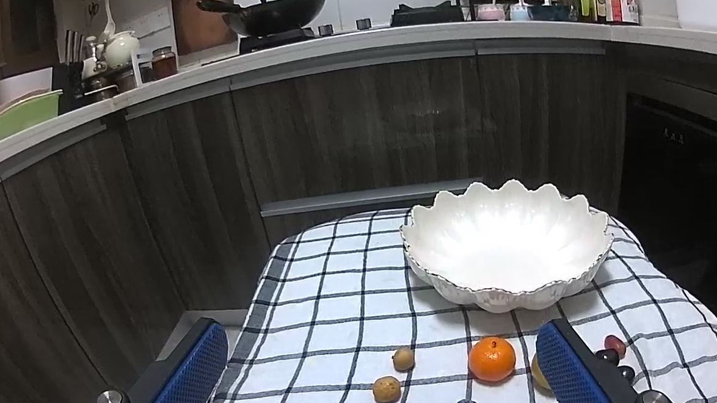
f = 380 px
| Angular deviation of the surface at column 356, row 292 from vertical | 90° |
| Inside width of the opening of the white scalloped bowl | 10.6 inches |
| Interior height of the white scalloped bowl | 2.4 inches |
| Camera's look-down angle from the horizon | 22° |
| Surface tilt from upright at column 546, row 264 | 87° |
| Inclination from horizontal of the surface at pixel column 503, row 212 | 47° |
